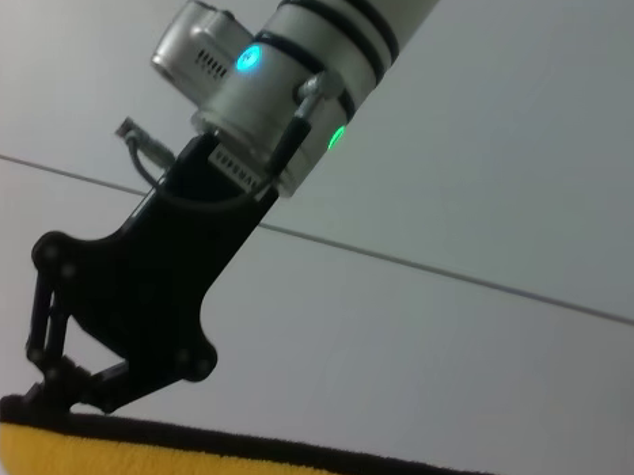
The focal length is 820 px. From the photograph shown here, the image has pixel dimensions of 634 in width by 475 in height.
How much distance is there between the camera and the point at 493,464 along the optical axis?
1.678 feet

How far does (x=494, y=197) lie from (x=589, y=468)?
20.7 cm

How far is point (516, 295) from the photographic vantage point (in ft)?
1.880

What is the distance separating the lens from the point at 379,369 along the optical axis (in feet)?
1.836

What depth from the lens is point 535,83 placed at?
0.674 meters

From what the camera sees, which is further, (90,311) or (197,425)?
(197,425)

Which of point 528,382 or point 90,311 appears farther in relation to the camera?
point 528,382

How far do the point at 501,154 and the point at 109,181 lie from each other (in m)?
0.323

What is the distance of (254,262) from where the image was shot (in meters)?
0.627

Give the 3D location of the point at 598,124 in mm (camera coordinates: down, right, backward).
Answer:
(-87, 214, -640)

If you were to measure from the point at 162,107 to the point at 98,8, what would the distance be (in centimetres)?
17.4

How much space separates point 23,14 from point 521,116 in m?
0.525

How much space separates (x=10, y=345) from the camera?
62.2 centimetres

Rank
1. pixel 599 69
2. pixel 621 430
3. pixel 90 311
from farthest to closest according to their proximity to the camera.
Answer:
pixel 599 69
pixel 621 430
pixel 90 311

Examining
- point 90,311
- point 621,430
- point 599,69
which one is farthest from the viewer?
point 599,69

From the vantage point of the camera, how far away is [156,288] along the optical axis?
0.337 metres

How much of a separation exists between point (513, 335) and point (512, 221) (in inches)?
3.62

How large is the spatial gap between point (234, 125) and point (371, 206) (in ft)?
1.022

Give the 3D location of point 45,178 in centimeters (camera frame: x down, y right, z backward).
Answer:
(-5.1, -23.5, -71.2)

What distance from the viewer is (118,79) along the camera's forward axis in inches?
30.29

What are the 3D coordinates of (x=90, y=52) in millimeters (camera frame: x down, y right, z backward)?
(-181, -221, -799)

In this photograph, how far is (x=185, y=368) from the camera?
0.350m
